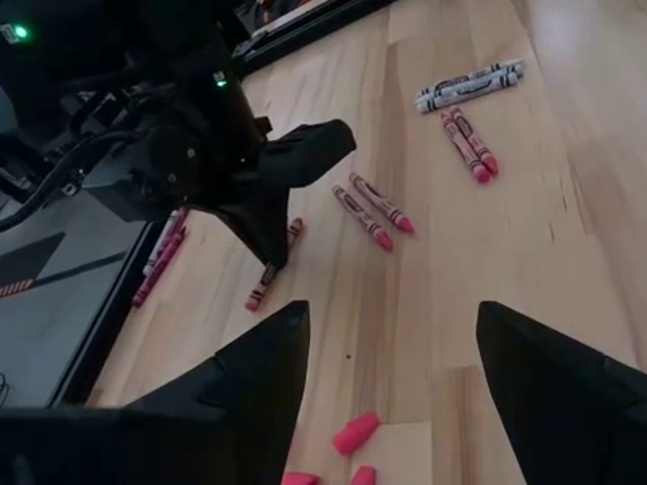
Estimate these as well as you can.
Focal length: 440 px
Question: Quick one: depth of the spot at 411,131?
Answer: 361 mm

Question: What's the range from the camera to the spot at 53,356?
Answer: 2243 mm

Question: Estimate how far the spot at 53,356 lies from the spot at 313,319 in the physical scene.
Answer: 2408 mm

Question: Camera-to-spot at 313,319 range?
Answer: 289 mm

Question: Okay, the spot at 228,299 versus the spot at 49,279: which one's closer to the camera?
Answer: The spot at 228,299

